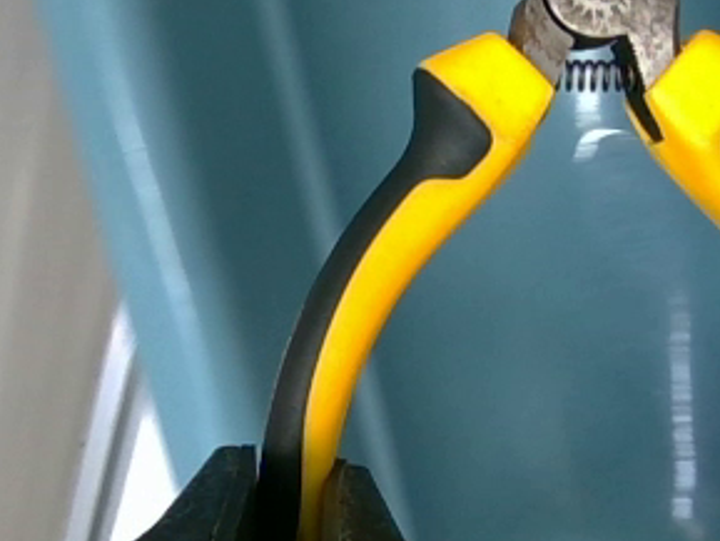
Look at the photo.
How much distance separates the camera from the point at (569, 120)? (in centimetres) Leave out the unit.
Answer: 21.9
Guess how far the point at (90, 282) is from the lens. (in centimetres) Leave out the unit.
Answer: 31.1
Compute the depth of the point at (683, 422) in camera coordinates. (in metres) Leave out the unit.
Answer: 0.225
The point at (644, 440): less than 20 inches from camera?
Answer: yes
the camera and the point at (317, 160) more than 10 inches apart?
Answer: no
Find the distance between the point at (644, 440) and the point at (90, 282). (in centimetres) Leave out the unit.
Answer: 17.7
